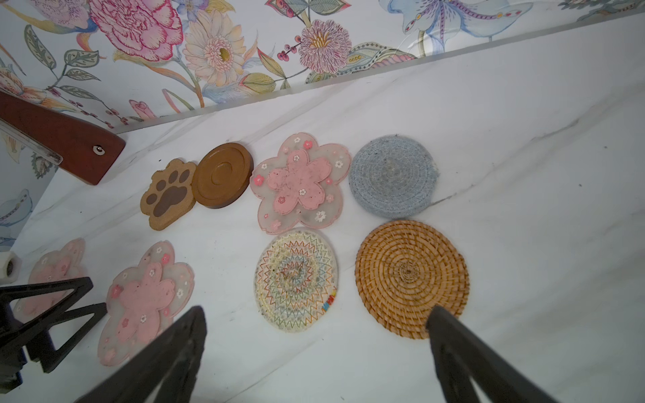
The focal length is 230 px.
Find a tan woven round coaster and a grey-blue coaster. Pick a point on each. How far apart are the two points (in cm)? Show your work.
Tan woven round coaster: pixel (411, 266), depth ≈ 23.3 cm
Grey-blue coaster: pixel (393, 171), depth ≈ 28.0 cm
Gap in the image plane ≈ 9.6 cm
Depth gap = 28.0 - 23.3 = 4.7 cm
Total distance = sqrt(gap in the image plane^2 + depth gap^2) = sqrt(9.6^2 + 4.7^2) = 10.7 cm
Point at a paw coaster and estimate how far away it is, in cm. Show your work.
Location: (169, 199)
Opposite edges: (142, 212), (193, 176)
Size in the image = sqrt((193 - 142)^2 + (212 - 176)^2) = 62 px
Actual size ≈ 10.6 cm
Distance = focal length * actual size / size in the image = 230 * 10.6 / 62 = 39.3 cm
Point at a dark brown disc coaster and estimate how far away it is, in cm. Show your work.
Location: (222, 174)
Opposite edges: (207, 206), (238, 144)
Size in the image = sqrt((238 - 207)^2 + (206 - 144)^2) = 69 px
Actual size ≈ 10.8 cm
Distance = focal length * actual size / size in the image = 230 * 10.8 / 69 = 36.0 cm
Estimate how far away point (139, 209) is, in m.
0.405
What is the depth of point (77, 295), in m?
0.256
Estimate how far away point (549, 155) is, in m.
0.240
